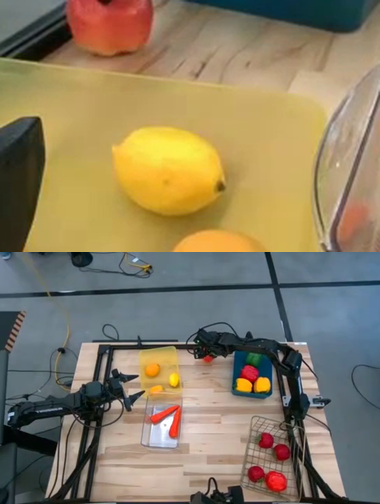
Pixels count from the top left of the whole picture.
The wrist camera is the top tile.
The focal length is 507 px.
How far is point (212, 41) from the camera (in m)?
0.503
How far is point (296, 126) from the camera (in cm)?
28.6
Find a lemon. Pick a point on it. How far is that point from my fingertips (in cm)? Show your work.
Where the fingertips would meet: at (213, 142), depth ~ 11.0 cm
Lemon: at (170, 170), depth ~ 27.3 cm
Ahead = object depth - fingertip depth = 27.3 - 11.0 = 16.3 cm
Right of the fingertips ~ -0.8 cm
Down from the fingertips ~ 4.3 cm
Total distance = sqrt(ahead**2 + right**2 + down**2) = sqrt(16.3**2 + (-0.8)**2 + 4.3**2) = 16.9 cm
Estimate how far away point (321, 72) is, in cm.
44.1
